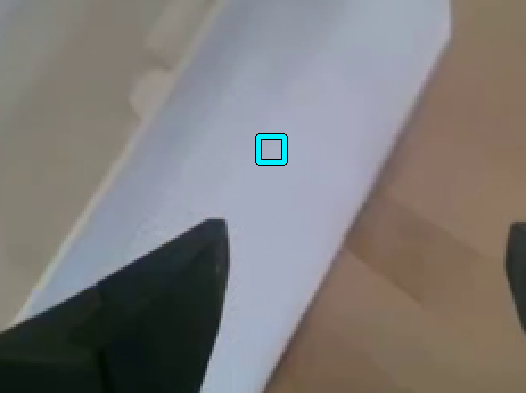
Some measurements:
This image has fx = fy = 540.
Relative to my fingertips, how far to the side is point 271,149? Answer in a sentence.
Compared with the fingertips, point 271,149 sits off to the side by 34 mm left.

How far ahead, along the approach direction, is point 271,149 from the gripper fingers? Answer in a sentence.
Counting only the direction the gripper points, point 271,149 is ahead of the jaw tips by 138 mm.

